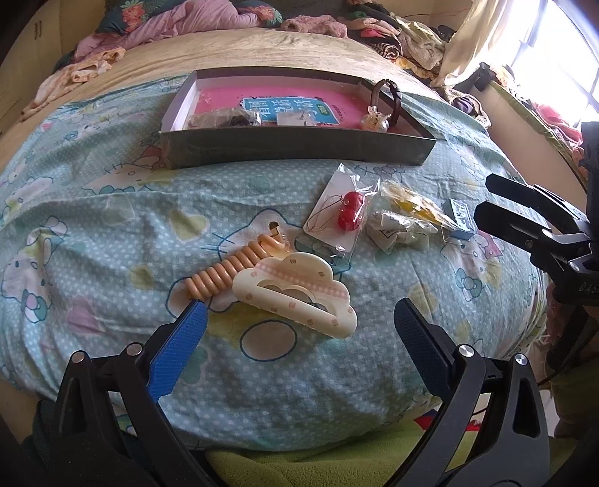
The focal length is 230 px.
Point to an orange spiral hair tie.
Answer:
(224, 277)

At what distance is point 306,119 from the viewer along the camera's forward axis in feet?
0.767

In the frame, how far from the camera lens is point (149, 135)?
208 mm

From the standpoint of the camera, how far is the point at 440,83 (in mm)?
1180

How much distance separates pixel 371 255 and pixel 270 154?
12.5 cm

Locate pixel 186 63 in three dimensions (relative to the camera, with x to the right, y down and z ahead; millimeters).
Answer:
(-275, -428, 392)

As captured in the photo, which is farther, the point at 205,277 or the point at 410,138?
the point at 410,138

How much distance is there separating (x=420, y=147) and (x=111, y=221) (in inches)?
12.63

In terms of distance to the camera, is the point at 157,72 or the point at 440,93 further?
the point at 440,93

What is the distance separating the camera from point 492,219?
3.80 inches

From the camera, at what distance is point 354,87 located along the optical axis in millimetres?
354

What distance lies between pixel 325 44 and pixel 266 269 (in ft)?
3.601

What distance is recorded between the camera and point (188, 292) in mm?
133

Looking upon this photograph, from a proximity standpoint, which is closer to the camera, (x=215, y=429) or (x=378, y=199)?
(x=215, y=429)

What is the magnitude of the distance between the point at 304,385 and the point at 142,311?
11.4 cm

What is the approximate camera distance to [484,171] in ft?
1.008

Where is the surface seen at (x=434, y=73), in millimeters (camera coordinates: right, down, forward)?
(1033, -1260, 1183)

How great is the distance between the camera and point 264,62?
422mm
